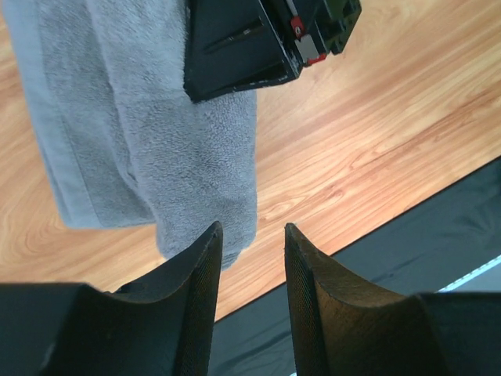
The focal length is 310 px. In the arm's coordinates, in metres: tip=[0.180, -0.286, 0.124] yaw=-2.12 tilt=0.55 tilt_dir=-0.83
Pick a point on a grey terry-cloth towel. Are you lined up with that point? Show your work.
Grey terry-cloth towel: pixel (135, 154)
Going straight down, the gripper lands at: (242, 199)
Gap right in the image ≈ -0.062 m
Gap up in the image ≈ 0.029 m
Image right, in the arm's axes = (cos(yaw), sin(yaw)) = (cos(-2.12), sin(-2.12)) = (-0.522, -0.853)
Image up, in the arm's axes = (-sin(yaw), cos(yaw)) = (0.853, -0.522)
Move = gap right × image right + gap up × image up = -0.062 × (-0.522, -0.853) + 0.029 × (0.853, -0.522) = (0.057, 0.038) m
Goal = tip + move = (0.180, -0.286) + (0.057, 0.038) = (0.237, -0.248) m
Distance to move = √(0.057² + 0.038²) = 0.069 m
Lined up (within 0.02 m)? 0.069 ≥ 0.02, so no
